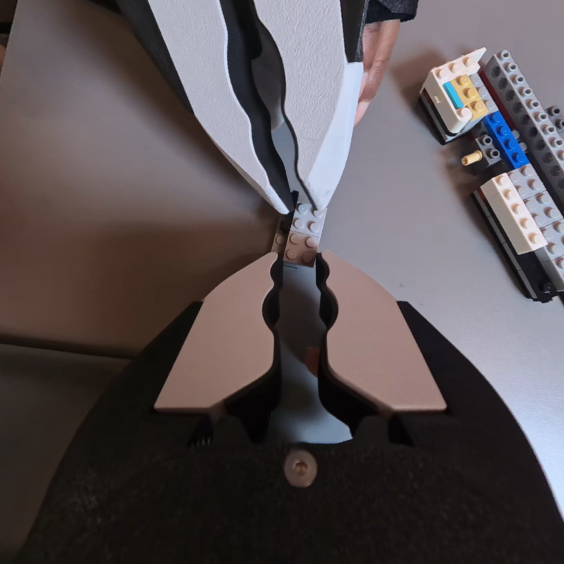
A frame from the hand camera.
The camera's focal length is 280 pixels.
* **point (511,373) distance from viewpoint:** 13.7 centimetres
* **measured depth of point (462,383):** 6.6 centimetres
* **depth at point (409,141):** 15.5 centimetres
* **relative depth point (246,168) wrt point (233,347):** 3.7 centimetres
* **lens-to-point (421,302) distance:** 14.5 centimetres
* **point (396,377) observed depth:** 6.9 centimetres
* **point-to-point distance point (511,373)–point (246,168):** 16.5 centimetres
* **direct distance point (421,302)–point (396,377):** 9.1 centimetres
